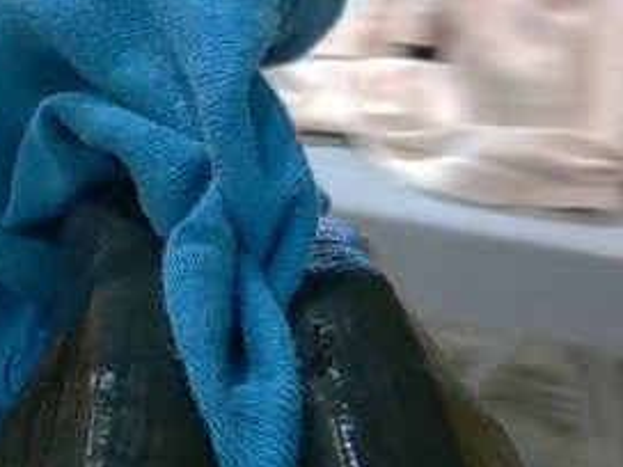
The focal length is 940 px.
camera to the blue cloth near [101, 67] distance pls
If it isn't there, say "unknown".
The blue cloth near [101, 67] lies at roughly 8.3 centimetres from the camera.
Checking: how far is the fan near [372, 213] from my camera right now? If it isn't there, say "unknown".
unknown
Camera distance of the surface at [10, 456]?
The surface at [10, 456] appears at a camera distance of 5.9 centimetres.
